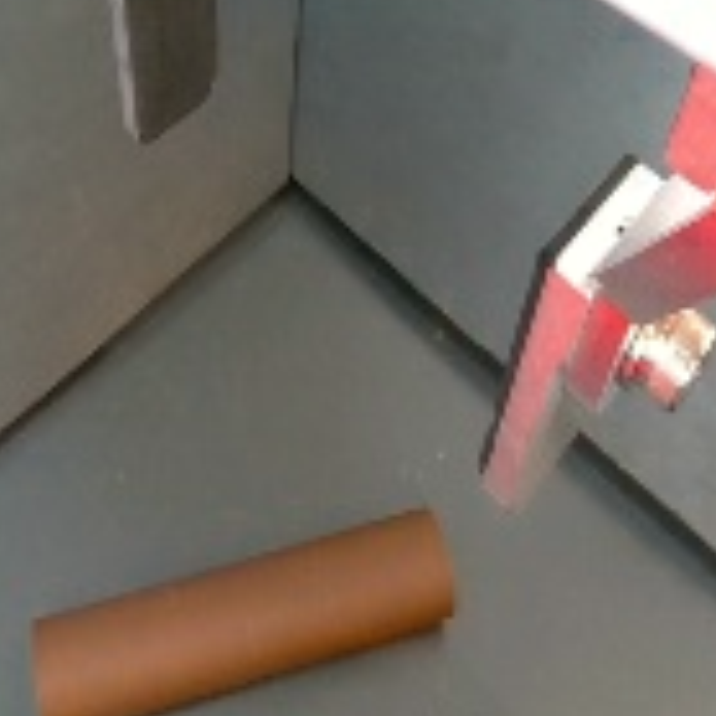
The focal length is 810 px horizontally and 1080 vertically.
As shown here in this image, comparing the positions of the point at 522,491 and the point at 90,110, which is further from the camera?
the point at 90,110

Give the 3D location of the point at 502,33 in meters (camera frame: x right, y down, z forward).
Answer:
(0.064, -0.109, 0.375)

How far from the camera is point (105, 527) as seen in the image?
0.32 m

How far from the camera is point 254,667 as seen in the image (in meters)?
0.28

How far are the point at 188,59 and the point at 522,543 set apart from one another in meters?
0.21

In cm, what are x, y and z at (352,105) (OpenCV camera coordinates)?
(-0.3, -9.3, 40.4)

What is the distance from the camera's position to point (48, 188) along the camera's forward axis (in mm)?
337

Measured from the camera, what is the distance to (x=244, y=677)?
278mm

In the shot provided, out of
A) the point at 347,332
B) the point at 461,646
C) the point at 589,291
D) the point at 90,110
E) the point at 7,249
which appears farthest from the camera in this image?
the point at 347,332

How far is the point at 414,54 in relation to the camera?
0.39m

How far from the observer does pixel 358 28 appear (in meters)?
0.41

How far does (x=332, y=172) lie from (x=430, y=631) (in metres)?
0.18

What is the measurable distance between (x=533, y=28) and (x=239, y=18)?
13.7 cm

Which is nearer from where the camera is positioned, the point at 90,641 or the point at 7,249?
the point at 90,641

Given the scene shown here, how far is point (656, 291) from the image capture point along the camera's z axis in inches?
4.18

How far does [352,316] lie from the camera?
0.38 meters

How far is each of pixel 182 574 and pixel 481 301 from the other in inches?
6.31

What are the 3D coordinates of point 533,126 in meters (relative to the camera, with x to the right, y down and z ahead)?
(0.076, -0.076, 0.366)

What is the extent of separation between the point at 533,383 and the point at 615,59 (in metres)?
0.26

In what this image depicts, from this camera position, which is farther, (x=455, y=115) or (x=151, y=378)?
(x=455, y=115)

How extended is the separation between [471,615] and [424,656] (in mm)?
23

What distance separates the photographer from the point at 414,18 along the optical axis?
393mm

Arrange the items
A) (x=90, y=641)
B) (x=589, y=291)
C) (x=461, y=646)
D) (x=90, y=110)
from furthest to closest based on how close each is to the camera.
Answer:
(x=90, y=110) > (x=461, y=646) > (x=90, y=641) > (x=589, y=291)
